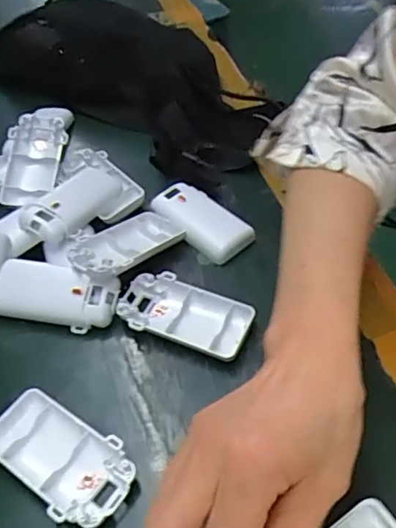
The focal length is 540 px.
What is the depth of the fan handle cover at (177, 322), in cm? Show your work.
Opposite edges: (126, 290), (244, 339)
Physical size: about 9.3 cm
Size in pixels = sqrt((244 - 126)^2 + (339 - 290)^2) = 128 px
Distance from the camera = focal length * physical size / size in pixels = 540 * 9.3 / 128 = 39.2 cm
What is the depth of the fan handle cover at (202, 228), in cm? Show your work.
Opposite edges: (165, 190), (240, 251)
Physical size: about 8.1 cm
Size in pixels = sqrt((240 - 165)^2 + (251 - 190)^2) = 97 px
Distance from the camera = focal length * physical size / size in pixels = 540 * 8.1 / 97 = 45.1 cm
